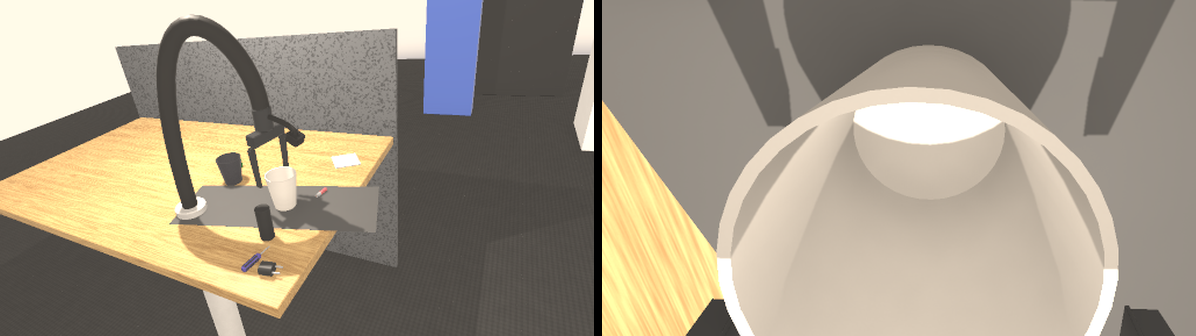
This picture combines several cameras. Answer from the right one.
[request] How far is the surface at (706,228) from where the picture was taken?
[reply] 24.6 cm
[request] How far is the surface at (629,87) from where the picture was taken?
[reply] 22.5 cm
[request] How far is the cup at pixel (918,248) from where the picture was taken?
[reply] 20.4 cm
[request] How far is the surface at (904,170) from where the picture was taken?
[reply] 22.5 cm
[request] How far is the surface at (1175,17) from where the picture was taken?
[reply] 20.0 cm
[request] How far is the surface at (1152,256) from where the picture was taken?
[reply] 23.6 cm
